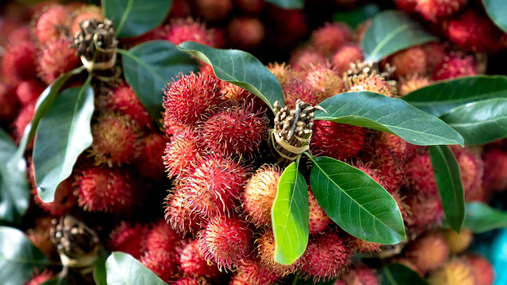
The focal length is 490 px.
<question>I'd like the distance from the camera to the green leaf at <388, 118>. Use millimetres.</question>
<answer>351 millimetres</answer>
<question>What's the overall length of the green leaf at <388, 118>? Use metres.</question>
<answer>0.105 metres</answer>
